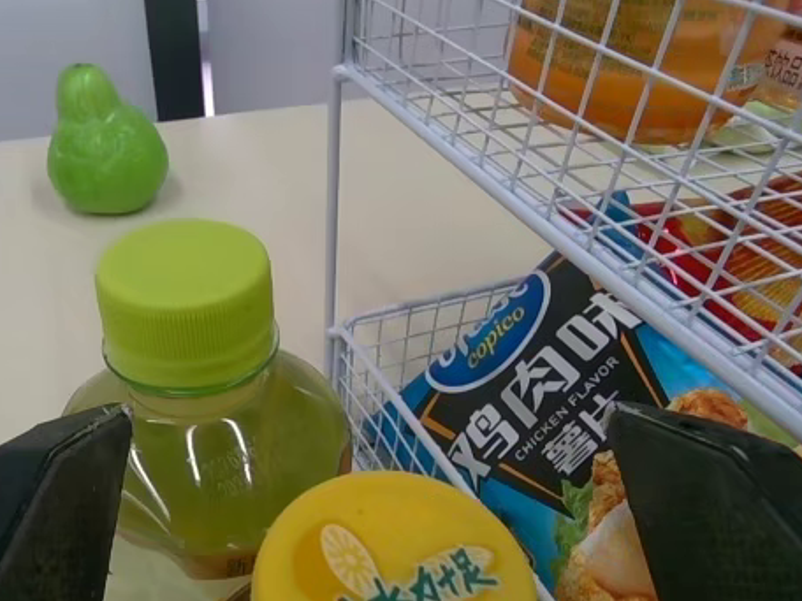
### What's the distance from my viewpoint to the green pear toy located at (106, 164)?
~42.1 cm

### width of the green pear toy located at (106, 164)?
~6.7 cm

